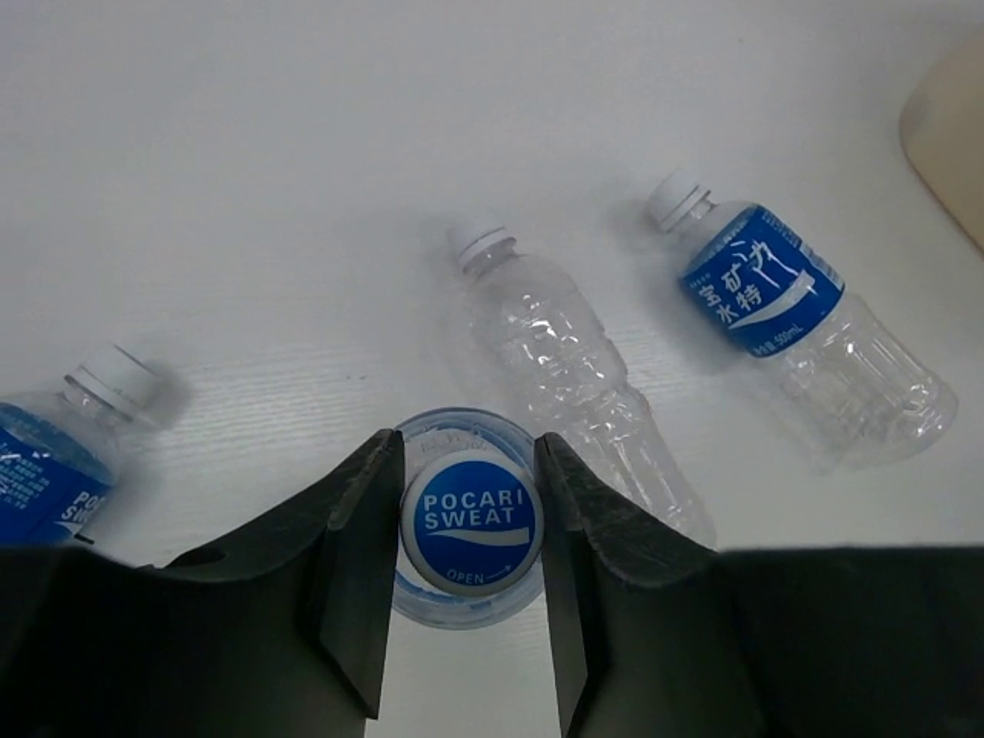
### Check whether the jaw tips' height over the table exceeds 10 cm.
yes

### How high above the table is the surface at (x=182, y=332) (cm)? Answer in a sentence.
It's 0 cm up.

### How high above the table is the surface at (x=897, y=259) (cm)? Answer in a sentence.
Its height is 0 cm.

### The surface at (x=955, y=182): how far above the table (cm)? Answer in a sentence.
Its height is 2 cm.

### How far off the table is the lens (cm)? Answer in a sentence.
It's 32 cm up.

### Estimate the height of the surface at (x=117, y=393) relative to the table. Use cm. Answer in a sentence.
It's 4 cm up.

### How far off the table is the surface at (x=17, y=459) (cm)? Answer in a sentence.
Its height is 6 cm.

